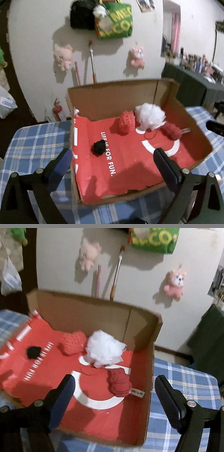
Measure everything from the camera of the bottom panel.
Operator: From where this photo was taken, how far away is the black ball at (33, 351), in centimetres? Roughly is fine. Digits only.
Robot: 29
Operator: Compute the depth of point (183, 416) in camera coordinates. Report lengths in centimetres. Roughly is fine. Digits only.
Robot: 6
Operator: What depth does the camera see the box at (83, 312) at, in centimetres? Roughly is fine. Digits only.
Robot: 34
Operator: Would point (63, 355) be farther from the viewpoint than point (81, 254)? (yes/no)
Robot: No.
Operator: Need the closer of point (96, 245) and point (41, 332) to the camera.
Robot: point (41, 332)
